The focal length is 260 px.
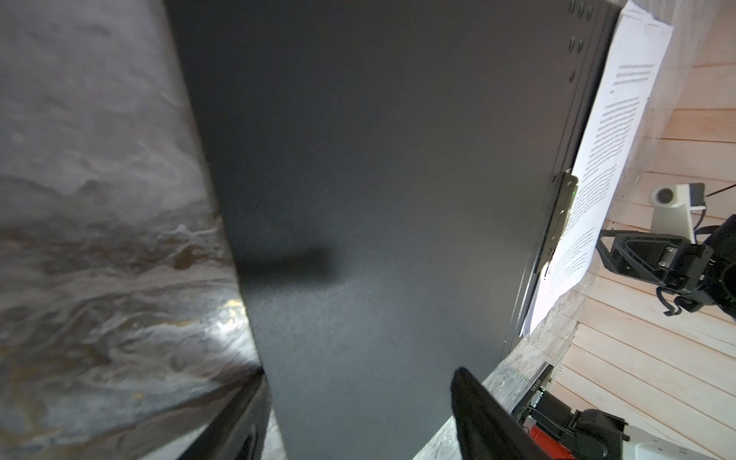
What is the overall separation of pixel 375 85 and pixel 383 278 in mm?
69

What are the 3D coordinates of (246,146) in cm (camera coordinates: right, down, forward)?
(-2.8, -2.1, 6.4)

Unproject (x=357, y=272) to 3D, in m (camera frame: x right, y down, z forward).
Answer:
(-0.001, 0.013, 0.101)

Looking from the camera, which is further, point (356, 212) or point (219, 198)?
point (356, 212)

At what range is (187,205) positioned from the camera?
0.061 metres

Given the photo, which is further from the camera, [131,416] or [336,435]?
[336,435]

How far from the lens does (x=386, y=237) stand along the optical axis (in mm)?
103

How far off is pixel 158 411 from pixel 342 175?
0.271 feet

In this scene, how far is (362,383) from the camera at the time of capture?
0.422 feet

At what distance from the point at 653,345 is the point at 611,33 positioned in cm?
80.3

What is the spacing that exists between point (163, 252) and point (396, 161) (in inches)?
2.89

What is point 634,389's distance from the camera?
0.670 meters

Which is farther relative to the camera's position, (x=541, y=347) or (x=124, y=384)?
(x=541, y=347)

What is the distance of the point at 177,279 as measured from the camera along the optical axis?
65 millimetres

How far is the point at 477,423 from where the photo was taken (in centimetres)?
7.3

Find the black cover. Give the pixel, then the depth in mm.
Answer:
(378, 199), 94 mm

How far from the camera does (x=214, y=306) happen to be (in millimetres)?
73

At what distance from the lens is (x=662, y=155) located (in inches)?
22.28
